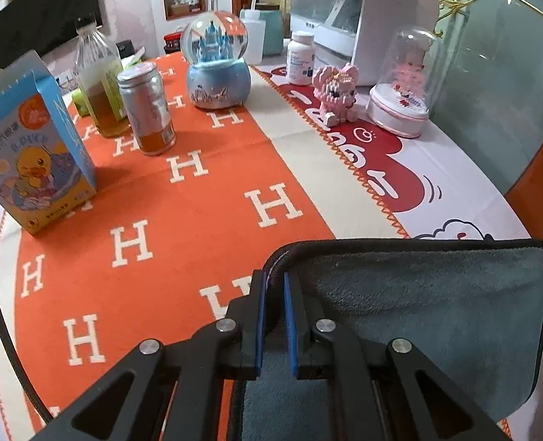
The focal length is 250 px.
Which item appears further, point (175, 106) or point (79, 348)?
point (175, 106)

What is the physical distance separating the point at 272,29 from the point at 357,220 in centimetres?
48.4

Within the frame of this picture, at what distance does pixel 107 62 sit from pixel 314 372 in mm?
392

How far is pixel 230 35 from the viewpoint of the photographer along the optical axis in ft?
0.894

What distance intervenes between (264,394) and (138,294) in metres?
0.134

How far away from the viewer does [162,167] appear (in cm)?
27.3

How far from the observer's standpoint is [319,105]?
1.198ft

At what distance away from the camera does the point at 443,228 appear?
0.236 m

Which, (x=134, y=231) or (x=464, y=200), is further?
(x=464, y=200)

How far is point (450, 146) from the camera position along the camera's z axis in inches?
13.24

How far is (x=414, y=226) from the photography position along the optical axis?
9.30 inches

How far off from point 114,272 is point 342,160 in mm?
280

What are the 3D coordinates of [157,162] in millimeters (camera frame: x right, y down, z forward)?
(-141, -71, 277)

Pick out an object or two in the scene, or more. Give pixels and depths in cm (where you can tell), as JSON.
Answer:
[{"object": "blue duck carton", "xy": [27, 152]}, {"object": "glass dome", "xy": [403, 84]}, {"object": "white appliance", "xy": [359, 16], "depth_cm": 27.7}, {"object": "can", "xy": [147, 108], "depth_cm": 23.3}, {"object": "bottle", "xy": [99, 84], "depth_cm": 24.1}, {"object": "towel", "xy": [431, 313], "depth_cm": 15.4}]

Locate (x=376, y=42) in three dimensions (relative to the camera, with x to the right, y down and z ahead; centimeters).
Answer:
(18.0, -30.4, 31.3)

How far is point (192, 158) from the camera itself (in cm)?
28.1

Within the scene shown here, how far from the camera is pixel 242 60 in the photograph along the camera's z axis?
0.312 m

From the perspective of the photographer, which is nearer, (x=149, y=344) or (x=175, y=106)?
(x=149, y=344)
